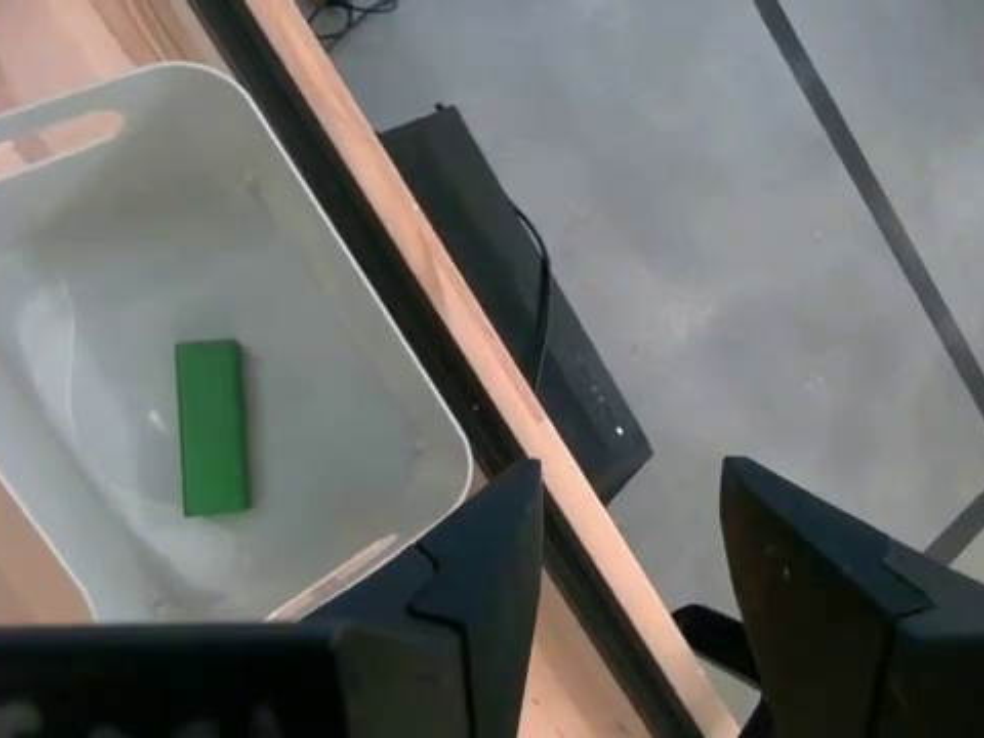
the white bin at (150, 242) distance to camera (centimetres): 29.7
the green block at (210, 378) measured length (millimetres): 75
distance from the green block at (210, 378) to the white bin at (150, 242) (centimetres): 6.9
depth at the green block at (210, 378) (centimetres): 28.9
